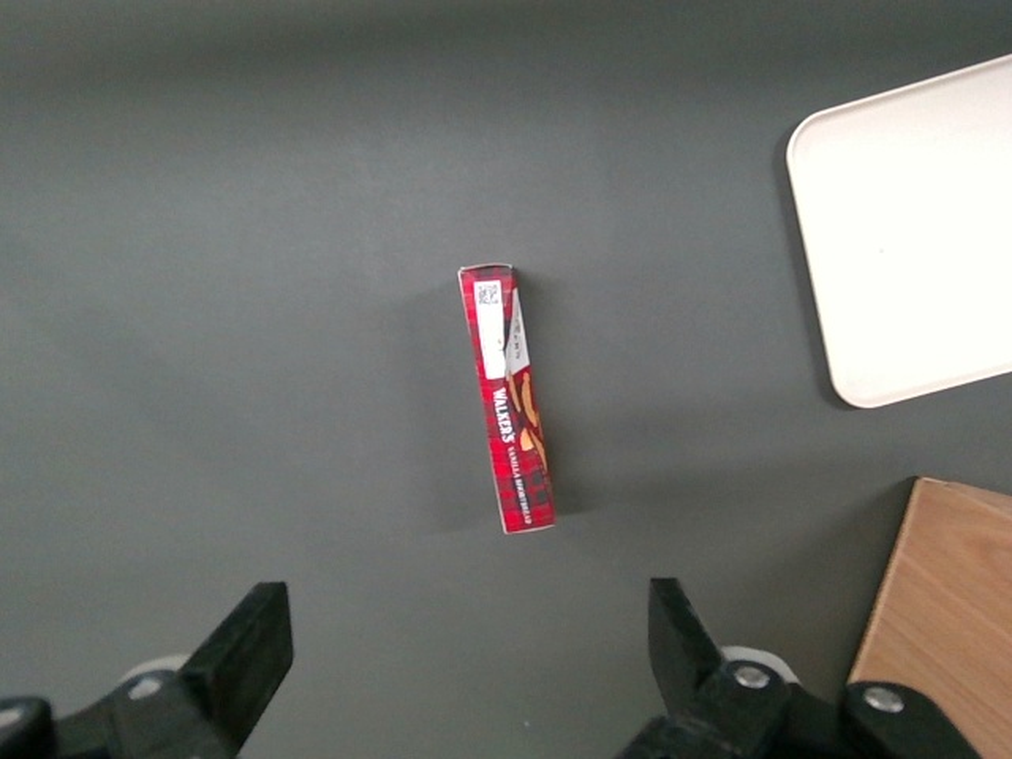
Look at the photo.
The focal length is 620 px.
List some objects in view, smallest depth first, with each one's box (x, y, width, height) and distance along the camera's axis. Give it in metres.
- red Walkers box: [459, 264, 96, 270], 0.453 m
- brown wooden block: [851, 479, 161, 280], 0.504 m
- white tray: [787, 55, 225, 353], 0.530 m

